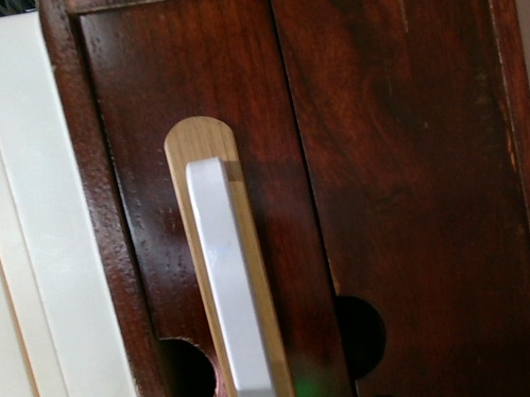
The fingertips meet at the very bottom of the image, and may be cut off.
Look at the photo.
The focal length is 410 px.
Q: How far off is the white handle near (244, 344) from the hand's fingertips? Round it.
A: My estimate: 0.02m.
